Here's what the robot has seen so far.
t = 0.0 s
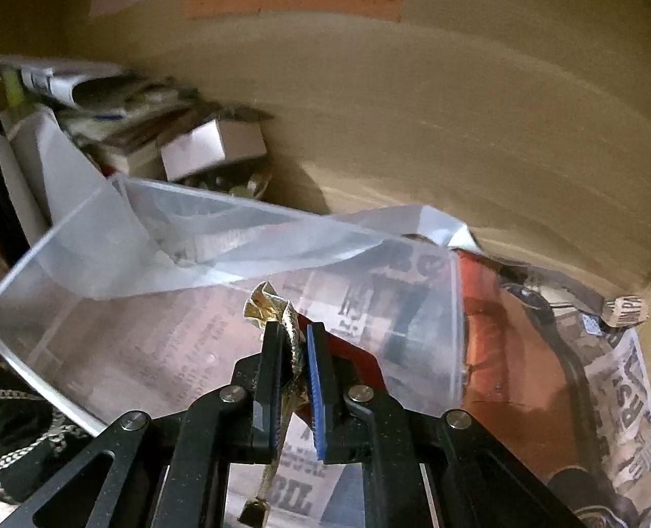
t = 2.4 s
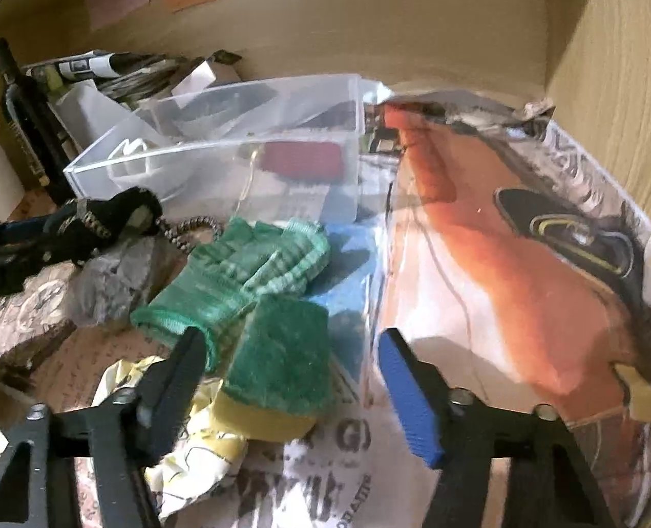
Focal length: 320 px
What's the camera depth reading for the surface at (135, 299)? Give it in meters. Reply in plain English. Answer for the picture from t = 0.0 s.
Approximately 0.217 m.
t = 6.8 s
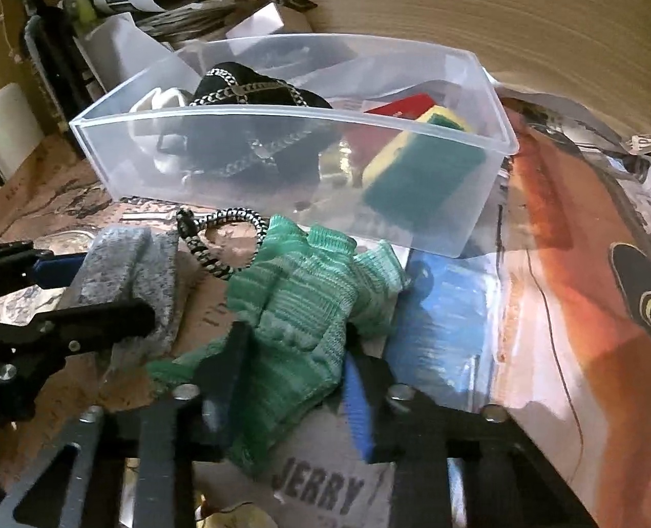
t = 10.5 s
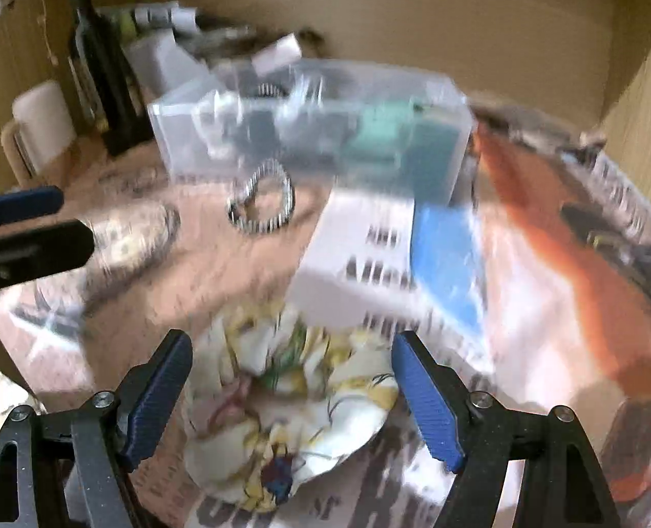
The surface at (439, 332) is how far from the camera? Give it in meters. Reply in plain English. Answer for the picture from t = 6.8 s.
0.129 m from the camera.
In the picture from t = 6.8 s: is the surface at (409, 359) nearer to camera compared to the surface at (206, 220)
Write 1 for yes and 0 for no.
1
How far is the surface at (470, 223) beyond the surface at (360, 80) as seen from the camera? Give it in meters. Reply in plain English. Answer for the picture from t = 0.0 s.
The surface at (470, 223) is farther by 0.044 m.
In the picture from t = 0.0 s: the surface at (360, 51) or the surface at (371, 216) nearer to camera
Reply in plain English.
The nearer one is the surface at (360, 51).
